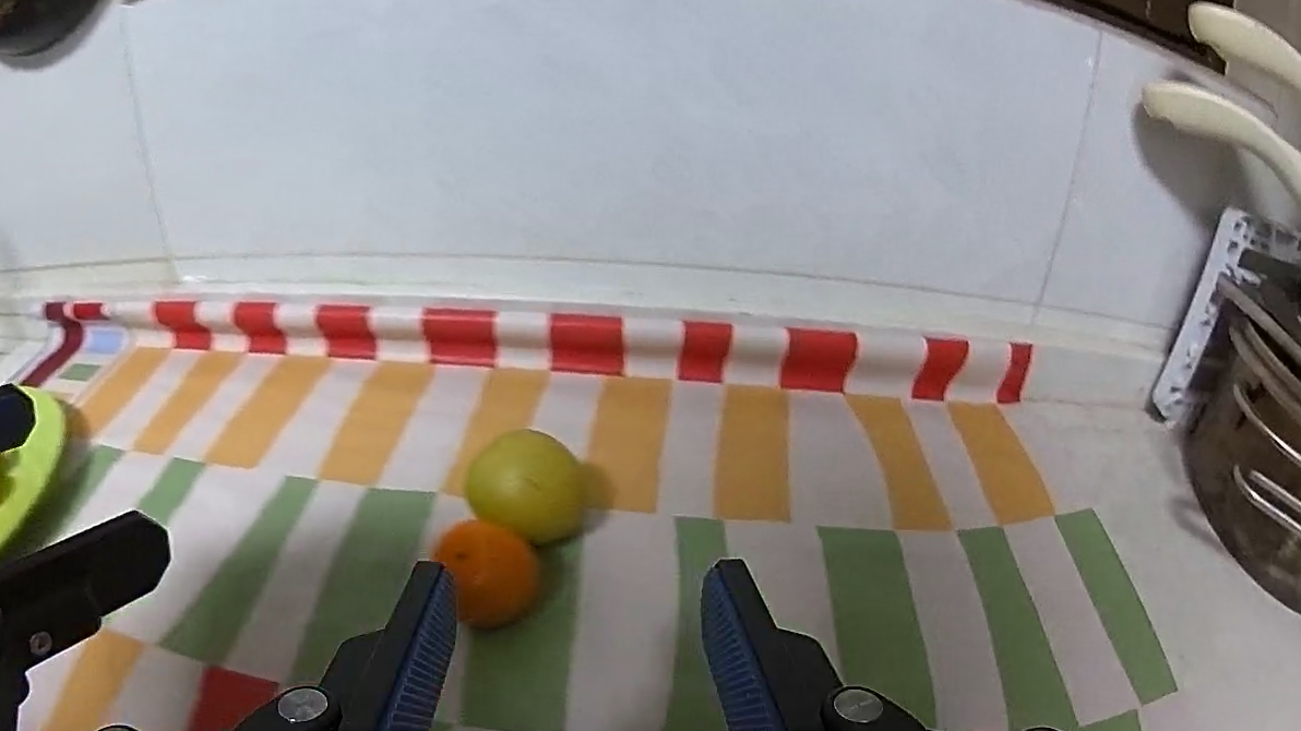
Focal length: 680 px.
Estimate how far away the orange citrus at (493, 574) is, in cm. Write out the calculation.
Real size ≈ 4.2 cm
Edges: (468, 519), (514, 621)
Size in pixels = √((514 - 468)² + (621 - 519)²) = 112 px
Distance = focal length · real size / size in pixels = 680 · 4.2 / 112 = 25.5 cm
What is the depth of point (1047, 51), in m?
0.27
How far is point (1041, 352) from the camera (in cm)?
35.0
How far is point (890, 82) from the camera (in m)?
0.30
